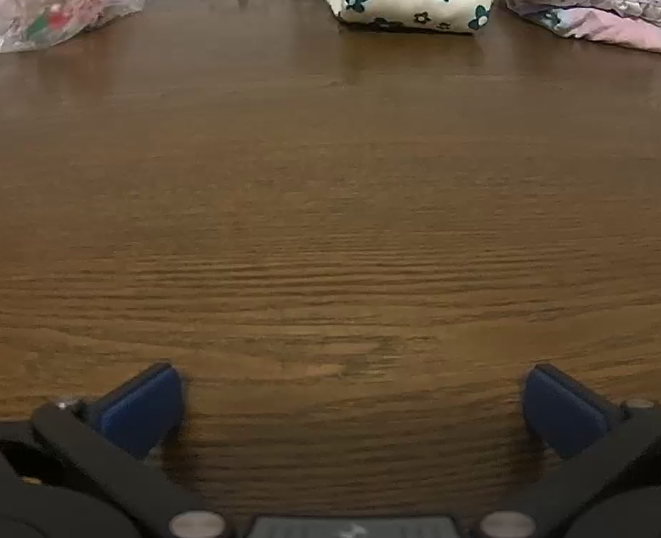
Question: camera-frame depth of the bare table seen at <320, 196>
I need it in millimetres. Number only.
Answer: 247

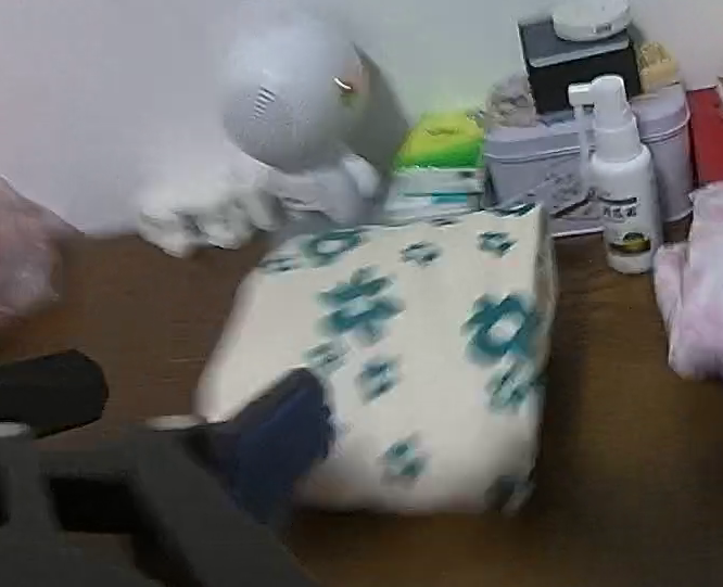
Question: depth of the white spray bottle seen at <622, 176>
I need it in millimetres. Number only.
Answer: 285

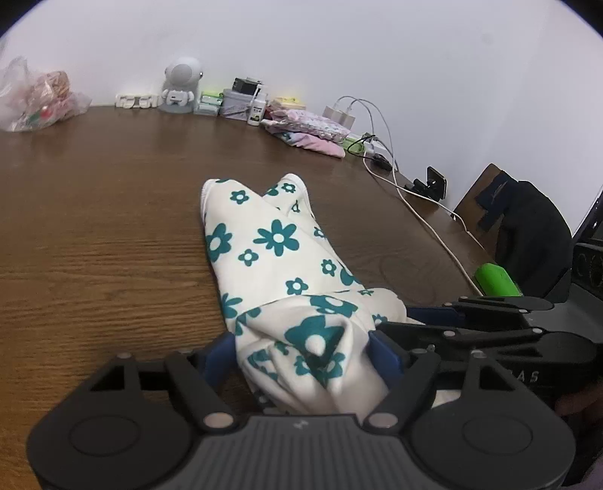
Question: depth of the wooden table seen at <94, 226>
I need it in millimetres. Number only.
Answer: 197

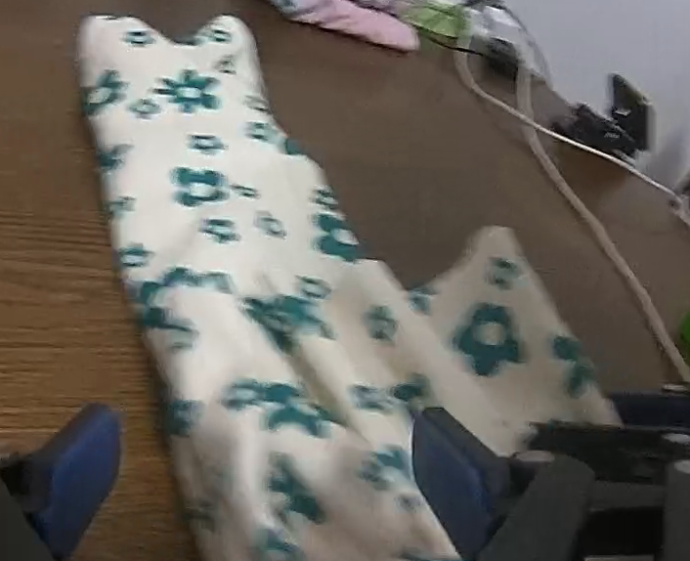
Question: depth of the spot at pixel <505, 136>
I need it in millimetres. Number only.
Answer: 618

